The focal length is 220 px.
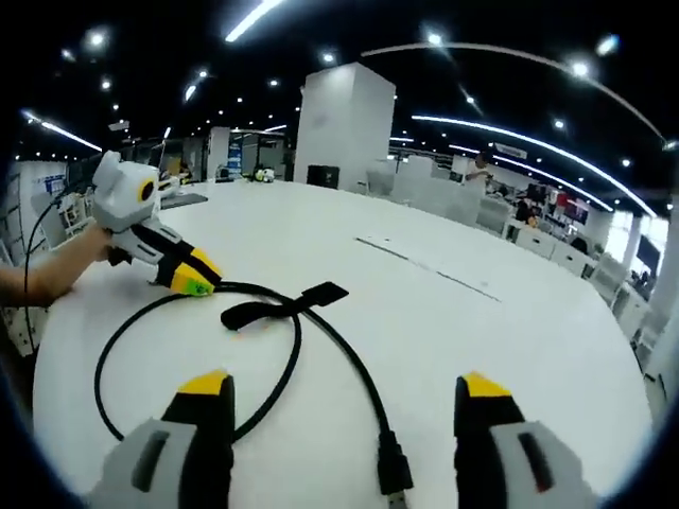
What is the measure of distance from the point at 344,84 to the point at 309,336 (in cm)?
337.0

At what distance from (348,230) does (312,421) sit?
418 mm

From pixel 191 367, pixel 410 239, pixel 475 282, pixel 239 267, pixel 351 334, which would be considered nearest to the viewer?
pixel 191 367

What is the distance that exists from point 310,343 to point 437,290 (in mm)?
196

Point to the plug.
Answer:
(392, 473)

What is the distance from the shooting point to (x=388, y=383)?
5.87 inches

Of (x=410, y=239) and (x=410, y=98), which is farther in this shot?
(x=410, y=98)

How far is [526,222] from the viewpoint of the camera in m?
2.217

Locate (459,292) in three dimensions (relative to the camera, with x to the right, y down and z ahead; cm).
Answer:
(16.9, 3.2, 28.8)

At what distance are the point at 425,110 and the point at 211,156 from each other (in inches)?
231.89

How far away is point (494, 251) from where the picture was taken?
51.7 centimetres

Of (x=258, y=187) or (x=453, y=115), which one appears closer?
(x=258, y=187)

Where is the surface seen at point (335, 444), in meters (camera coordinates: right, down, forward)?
(-0.004, 0.103, 0.102)

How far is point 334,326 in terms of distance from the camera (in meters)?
0.204

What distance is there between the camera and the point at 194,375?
0.125 m

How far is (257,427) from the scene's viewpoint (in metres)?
0.103

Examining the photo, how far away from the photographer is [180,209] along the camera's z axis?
0.589 metres

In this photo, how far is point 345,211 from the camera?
67.9 centimetres
